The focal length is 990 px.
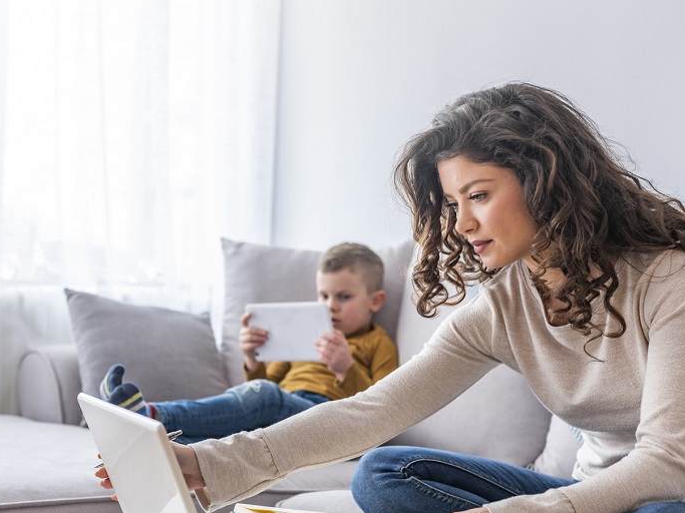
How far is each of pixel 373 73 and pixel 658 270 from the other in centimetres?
173

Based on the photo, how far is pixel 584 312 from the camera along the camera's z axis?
1252mm

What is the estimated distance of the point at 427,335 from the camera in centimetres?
221

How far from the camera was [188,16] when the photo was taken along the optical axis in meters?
2.95

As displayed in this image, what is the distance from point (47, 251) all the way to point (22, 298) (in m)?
0.14

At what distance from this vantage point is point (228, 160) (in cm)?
301

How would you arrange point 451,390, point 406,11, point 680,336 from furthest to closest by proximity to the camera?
1. point 406,11
2. point 451,390
3. point 680,336

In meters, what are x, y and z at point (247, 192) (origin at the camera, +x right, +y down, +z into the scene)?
(-0.30, -0.20, 3.06)

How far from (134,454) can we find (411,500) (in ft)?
1.44

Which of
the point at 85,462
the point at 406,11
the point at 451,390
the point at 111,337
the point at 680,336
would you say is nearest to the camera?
the point at 680,336

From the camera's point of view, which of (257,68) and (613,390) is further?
(257,68)

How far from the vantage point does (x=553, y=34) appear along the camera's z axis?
2.36 metres

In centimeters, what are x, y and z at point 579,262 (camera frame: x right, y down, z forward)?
(29, 1, 125)

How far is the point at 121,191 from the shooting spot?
2.75 meters

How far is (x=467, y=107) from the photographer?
53.0 inches

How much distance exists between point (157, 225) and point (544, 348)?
1687 millimetres

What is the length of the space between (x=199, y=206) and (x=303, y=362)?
79cm

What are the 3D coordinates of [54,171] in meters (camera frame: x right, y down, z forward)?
(-0.76, -0.23, 2.59)

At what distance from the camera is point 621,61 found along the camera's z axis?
2.22 metres

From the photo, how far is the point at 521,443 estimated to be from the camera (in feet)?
6.26

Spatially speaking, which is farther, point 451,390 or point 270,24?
point 270,24

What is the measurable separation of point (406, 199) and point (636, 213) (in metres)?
0.34

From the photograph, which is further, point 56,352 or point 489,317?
point 56,352
